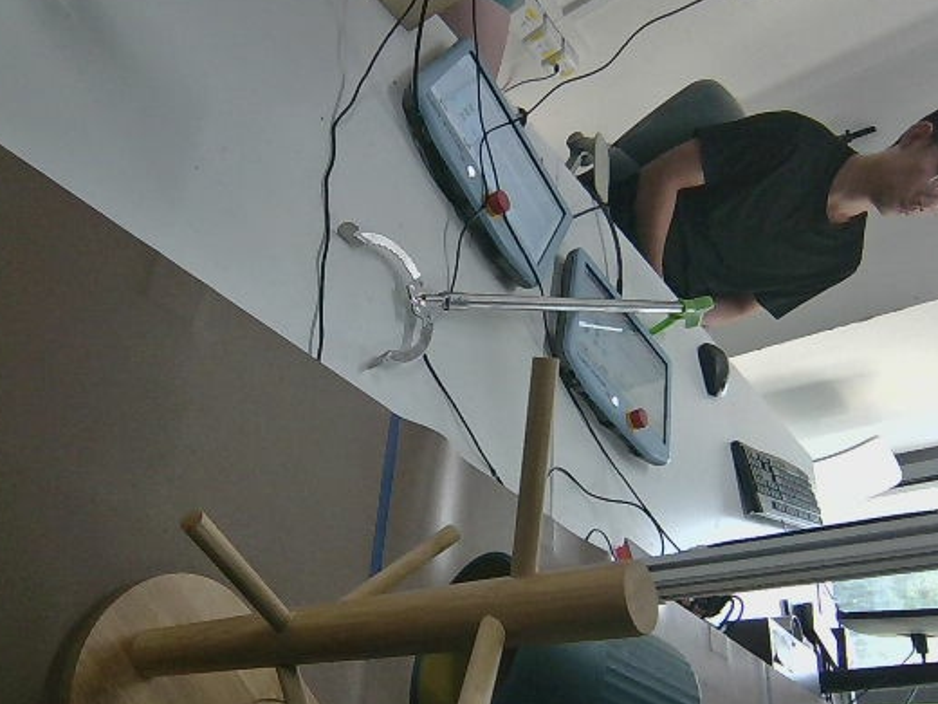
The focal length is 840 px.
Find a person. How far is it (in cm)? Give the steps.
Pixel: (785, 194)
Edge pixels: (770, 112), (858, 265)
Apparent span = √((858 − 770)² + (265 − 112)²) = 177 px
Real span ≈ 39.9 cm
Depth = focal length × real span ÷ apparent span = 840 × 39.9 ÷ 177 = 189.4 cm
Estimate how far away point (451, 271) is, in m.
0.991
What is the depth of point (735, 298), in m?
1.969
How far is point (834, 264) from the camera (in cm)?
186.1
